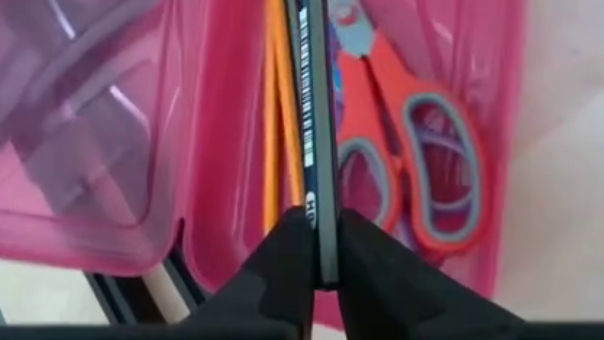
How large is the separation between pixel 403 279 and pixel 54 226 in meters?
0.24

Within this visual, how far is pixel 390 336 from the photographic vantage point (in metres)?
0.07

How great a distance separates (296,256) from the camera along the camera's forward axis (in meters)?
0.08

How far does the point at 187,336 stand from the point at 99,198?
250 mm

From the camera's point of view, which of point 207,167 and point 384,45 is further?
point 207,167

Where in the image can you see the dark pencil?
(307, 73)

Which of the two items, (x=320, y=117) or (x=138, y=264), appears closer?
(x=320, y=117)

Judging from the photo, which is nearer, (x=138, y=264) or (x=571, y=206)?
(x=571, y=206)

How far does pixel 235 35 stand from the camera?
24.3 cm

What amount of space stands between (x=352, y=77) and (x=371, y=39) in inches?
0.78

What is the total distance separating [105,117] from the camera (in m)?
0.27

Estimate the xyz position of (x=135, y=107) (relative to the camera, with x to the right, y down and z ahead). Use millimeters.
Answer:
(-94, -35, 259)

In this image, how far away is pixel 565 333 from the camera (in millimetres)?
37

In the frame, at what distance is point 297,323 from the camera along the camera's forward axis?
6.1 cm

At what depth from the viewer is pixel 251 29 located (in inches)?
9.67

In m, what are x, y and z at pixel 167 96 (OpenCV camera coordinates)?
(-0.072, -0.039, 0.245)

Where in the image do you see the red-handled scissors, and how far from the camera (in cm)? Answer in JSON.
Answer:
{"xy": [416, 159], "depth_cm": 19.7}

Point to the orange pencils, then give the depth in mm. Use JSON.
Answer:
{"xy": [278, 102], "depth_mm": 242}

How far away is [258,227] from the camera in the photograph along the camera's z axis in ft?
0.81

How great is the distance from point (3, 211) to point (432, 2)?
26.0 centimetres
